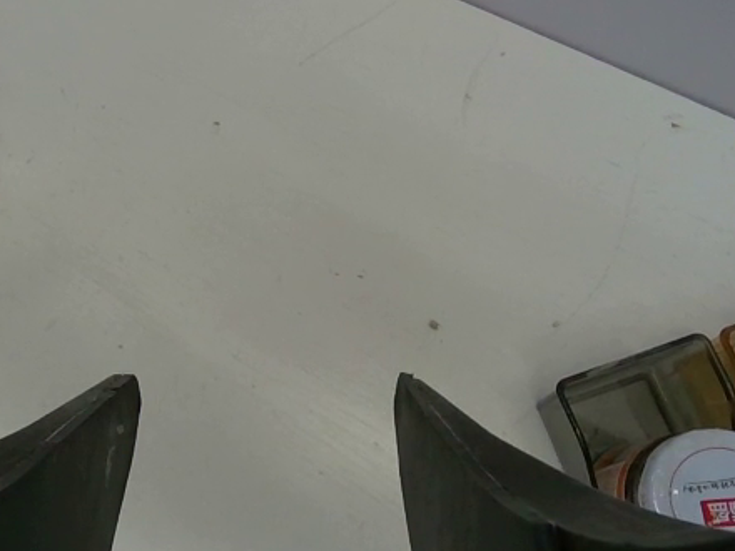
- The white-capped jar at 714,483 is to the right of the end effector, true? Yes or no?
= Yes
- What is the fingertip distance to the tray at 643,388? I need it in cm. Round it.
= 26
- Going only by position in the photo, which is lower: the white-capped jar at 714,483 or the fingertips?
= The white-capped jar at 714,483
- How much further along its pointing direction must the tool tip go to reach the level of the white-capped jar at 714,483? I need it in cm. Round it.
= 4
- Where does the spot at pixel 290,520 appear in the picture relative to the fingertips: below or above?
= Below
